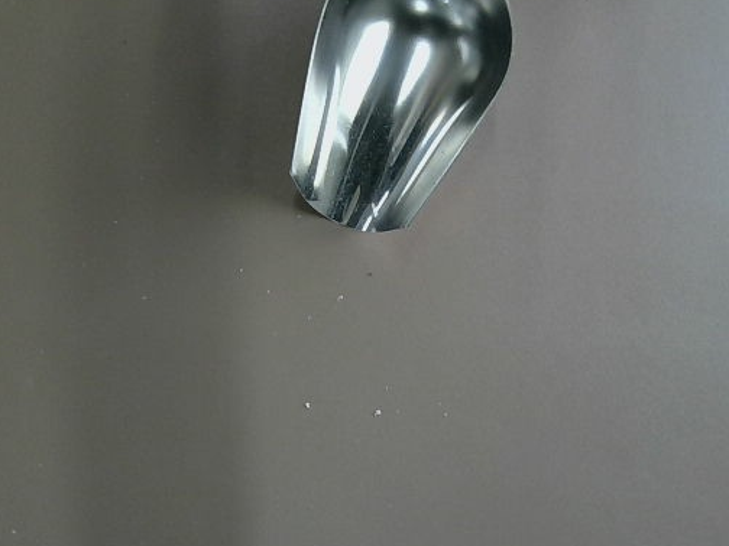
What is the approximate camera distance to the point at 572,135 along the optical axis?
0.374 m

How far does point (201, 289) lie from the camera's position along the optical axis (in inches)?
14.52

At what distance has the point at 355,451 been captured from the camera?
0.375 m

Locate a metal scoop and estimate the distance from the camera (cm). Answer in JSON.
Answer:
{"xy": [402, 100], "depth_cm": 34.7}

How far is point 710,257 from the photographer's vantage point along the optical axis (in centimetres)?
37.9

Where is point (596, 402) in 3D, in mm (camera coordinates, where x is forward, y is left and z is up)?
(379, -133, -74)

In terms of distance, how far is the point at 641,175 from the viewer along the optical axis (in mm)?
377

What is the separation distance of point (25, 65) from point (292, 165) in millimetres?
156

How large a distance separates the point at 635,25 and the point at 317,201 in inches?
8.17

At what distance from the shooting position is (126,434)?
0.369 meters

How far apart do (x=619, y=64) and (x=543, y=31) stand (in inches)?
1.88

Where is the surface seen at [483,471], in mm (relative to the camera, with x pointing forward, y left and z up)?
(378, -67, -112)

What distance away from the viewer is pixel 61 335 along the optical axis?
36.7cm

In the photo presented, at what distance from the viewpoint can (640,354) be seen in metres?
0.379

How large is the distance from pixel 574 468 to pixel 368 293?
155 millimetres
